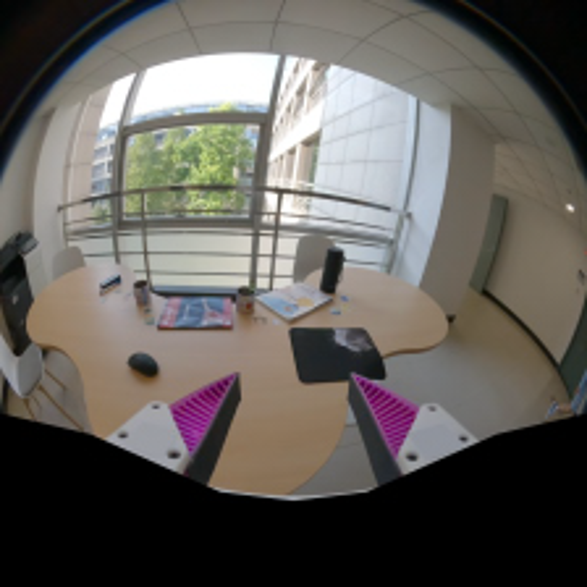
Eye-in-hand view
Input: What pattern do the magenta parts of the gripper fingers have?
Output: They have a row of parallel ribs with gaps between them.
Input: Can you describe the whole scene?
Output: A gripper with two fingers is held in front of a curvy light wooden table in a bright room. A computer mouse, a dark mat, cups, a tall dark cylinder and some printed items are on the table. Behind it are a metal railing and large windows looking out on trees and buildings.
Input: Which sits in front relative to the camera, the dark bottle at (331, 268) or the light wooden table at (250, 394)?
Output: the light wooden table
Input: Given point (134, 187) and the dark mouse at (142, 365), return the one closer to the camera.
Output: the dark mouse at (142, 365)
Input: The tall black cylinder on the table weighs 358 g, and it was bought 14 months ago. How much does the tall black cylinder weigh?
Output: The tall black cylinder weighs 358 g.
Input: Can you tell me which is farther away, point (315, 386) or point (292, 258)?
Output: point (292, 258)
Input: Determine whether the railing at (237, 224) or the colourful magazine at (192, 313) is closer to the camera.
Output: the colourful magazine
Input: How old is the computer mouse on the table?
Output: The photo can't tell me that.
